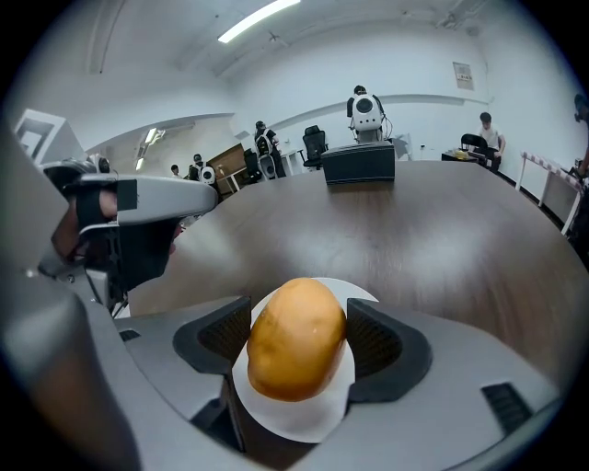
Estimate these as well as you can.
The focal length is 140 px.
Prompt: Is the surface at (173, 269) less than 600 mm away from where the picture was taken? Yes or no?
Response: yes

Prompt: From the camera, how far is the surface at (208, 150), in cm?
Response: approximately 433.2 cm

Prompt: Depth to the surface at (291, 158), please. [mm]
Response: approximately 3539 mm

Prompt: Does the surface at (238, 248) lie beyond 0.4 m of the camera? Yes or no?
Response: no

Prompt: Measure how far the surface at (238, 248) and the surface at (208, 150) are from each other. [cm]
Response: approximately 593.1 cm

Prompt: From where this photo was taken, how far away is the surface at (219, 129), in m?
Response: approximately 3.690 m

